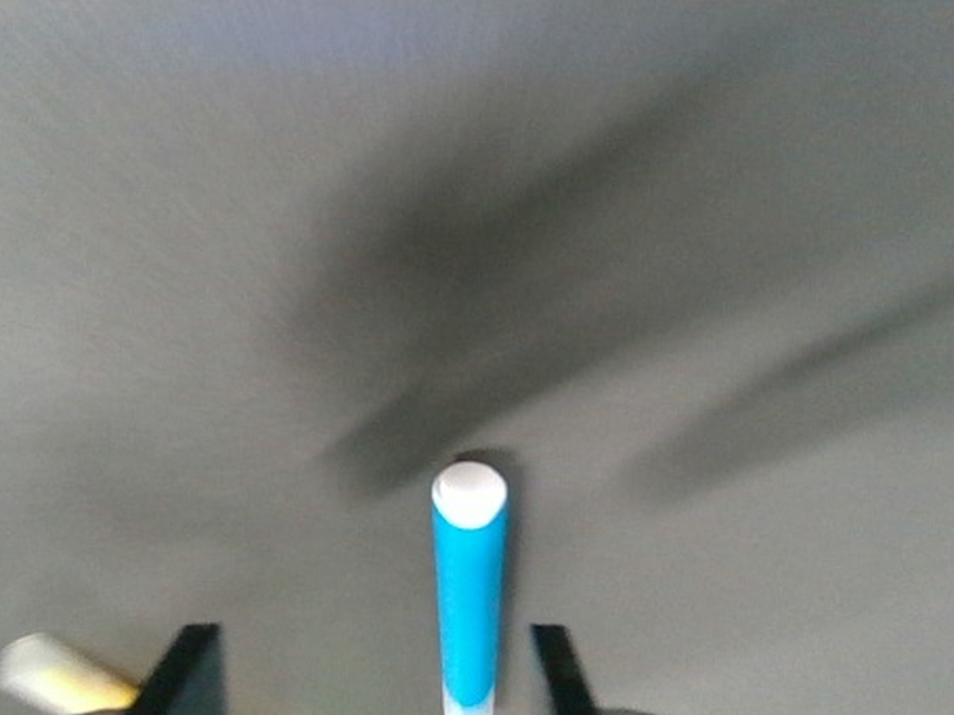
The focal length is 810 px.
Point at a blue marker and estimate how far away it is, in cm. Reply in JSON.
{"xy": [468, 491], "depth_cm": 15.7}
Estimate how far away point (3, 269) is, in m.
0.135
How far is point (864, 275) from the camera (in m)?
0.126
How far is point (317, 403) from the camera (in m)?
0.154
